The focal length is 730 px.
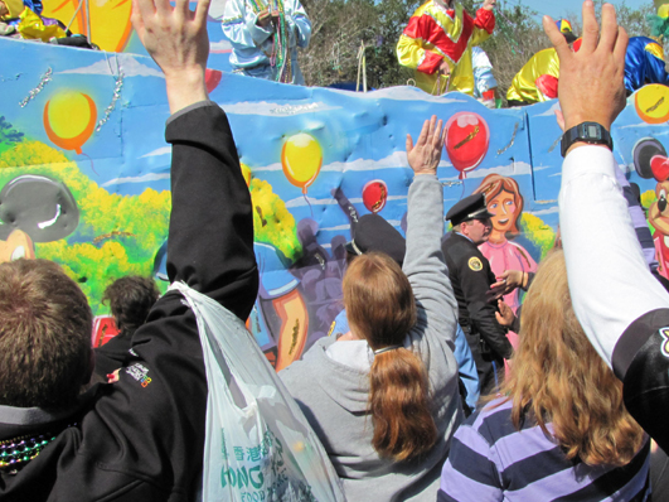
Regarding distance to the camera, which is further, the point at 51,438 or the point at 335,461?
the point at 335,461

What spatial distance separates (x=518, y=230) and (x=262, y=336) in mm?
2853

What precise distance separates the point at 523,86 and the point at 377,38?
865 inches

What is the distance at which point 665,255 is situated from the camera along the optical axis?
7.74m

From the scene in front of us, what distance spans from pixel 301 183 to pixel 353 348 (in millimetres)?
3512

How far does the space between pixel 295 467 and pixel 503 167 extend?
18.8ft

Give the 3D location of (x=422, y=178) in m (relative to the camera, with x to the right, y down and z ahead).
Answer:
(0.34, -0.27, 2.77)

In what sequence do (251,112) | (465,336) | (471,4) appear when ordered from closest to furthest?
1. (465,336)
2. (251,112)
3. (471,4)

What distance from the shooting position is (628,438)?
5.50 ft

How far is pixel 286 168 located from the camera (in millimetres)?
5710

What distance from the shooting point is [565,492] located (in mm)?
1704

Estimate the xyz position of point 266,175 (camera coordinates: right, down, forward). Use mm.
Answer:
(-511, -566, 5623)

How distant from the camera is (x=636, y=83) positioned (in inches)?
326

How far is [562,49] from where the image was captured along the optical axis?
1297 mm

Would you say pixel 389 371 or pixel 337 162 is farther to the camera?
pixel 337 162

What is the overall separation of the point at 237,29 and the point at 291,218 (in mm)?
2258

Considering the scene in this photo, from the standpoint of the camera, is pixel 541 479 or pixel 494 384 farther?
pixel 494 384

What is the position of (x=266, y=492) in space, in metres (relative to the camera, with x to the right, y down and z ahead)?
(-0.14, 0.51, 1.52)

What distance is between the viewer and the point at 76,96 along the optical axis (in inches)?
192

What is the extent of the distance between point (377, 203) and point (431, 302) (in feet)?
11.7

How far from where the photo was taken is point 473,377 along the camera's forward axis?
4.21m

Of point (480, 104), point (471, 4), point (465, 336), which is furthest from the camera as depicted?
point (471, 4)

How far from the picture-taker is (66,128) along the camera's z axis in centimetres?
484
